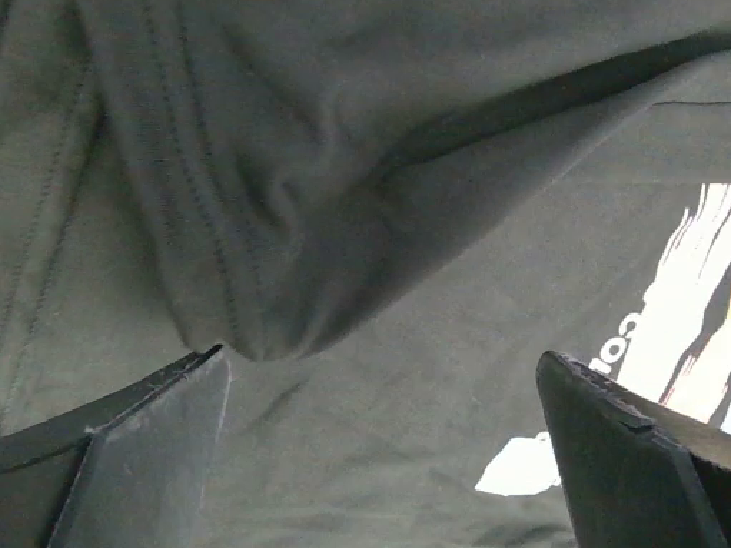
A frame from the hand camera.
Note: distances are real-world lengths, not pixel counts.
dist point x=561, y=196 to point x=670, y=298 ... 8.6 cm
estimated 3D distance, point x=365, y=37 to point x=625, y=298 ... 14.8 cm
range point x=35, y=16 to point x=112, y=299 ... 7.0 cm
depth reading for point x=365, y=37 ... 14.0 cm
